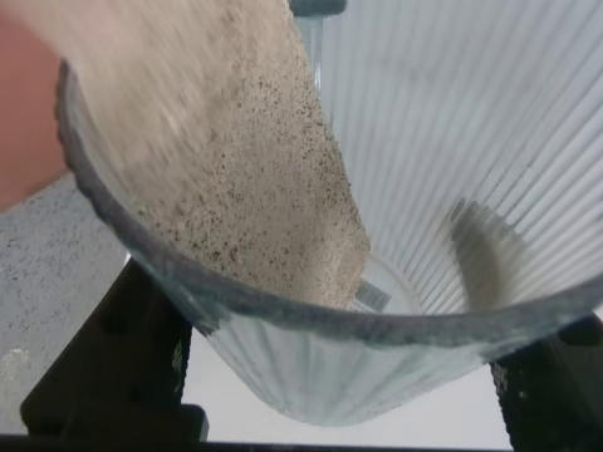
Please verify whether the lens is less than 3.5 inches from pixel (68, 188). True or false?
false
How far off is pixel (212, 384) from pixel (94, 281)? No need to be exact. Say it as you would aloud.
six inches
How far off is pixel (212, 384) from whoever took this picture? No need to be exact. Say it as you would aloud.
fifteen inches
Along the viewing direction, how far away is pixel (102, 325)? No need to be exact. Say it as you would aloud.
three inches
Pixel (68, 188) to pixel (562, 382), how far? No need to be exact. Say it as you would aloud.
nine inches
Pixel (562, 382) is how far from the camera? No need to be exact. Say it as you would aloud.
three inches
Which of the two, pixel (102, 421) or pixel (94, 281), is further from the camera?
pixel (94, 281)
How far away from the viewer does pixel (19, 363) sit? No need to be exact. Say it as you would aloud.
ten inches
